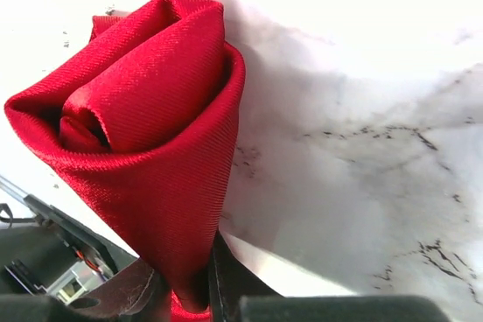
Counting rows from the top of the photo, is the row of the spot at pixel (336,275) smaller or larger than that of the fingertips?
larger
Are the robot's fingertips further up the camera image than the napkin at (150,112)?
no
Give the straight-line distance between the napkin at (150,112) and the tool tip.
~3.6 in
